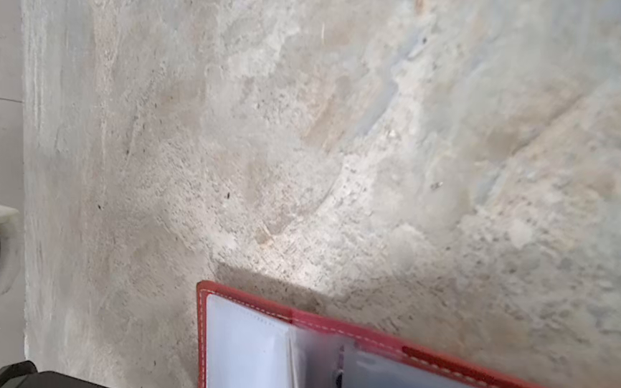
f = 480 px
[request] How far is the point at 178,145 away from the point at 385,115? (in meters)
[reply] about 0.124m
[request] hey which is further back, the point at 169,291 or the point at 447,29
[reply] the point at 169,291
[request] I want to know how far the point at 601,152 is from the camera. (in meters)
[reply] about 0.092m
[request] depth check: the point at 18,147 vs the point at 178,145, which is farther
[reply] the point at 18,147
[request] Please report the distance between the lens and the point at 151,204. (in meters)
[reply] about 0.251m
